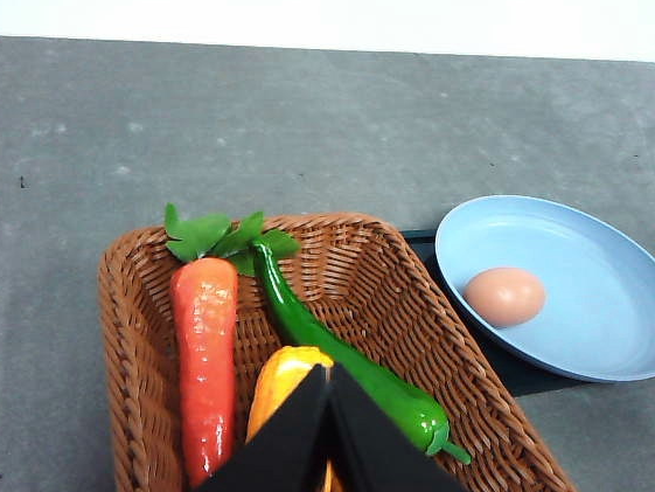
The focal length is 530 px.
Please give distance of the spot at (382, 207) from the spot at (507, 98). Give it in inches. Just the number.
14.2
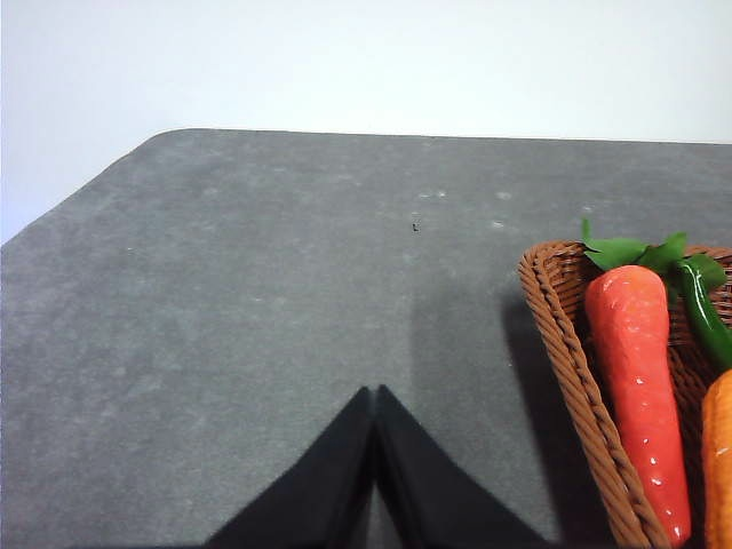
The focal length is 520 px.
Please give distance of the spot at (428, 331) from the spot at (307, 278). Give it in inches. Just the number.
4.3
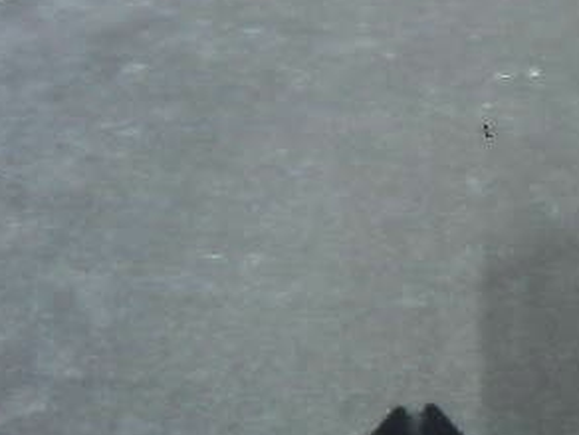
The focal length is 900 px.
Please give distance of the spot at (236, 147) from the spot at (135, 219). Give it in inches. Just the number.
3.0
